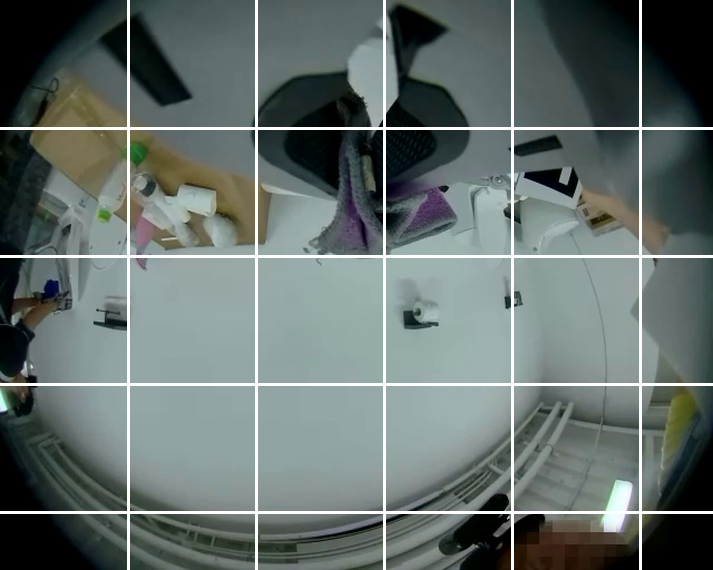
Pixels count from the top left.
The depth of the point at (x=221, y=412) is 544mm.
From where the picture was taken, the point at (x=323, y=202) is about 871mm away.
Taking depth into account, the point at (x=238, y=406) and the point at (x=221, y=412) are 104mm apart.
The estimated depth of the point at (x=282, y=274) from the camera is 747mm.
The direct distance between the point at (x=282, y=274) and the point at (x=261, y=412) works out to 660mm.
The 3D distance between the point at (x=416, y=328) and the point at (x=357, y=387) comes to 417mm.
